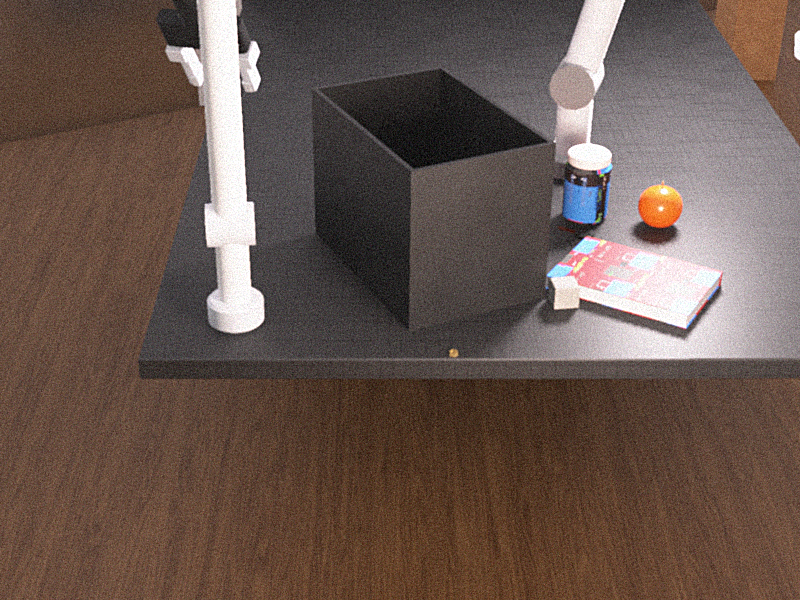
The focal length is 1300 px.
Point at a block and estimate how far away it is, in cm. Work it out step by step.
Location: (564, 292)
Endpoints: (564, 277), (564, 308)
Span in pixels = 308 - 277 = 31 px
Physical span ~ 4.0 cm
Depth = focal length * physical span / span in pixels = 1300 * 4.0 / 31 = 167.7 cm
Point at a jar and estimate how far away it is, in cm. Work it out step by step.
Location: (586, 184)
Endpoints: (582, 224), (590, 145)
Span in pixels = sqrt((590 - 582)**2 + (224 - 145)**2) = 79 px
Physical span ~ 11.5 cm
Depth = focal length * physical span / span in pixels = 1300 * 11.5 / 79 = 189.2 cm
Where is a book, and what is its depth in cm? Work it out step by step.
Location: (639, 281)
Endpoints: (560, 262), (707, 301)
Span in pixels = sqrt((707 - 560)**2 + (301 - 262)**2) = 152 px
Physical span ~ 20.1 cm
Depth = focal length * physical span / span in pixels = 1300 * 20.1 / 152 = 171.9 cm
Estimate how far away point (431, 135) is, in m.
1.875
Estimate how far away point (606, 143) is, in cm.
215.9
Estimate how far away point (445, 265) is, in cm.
161.6
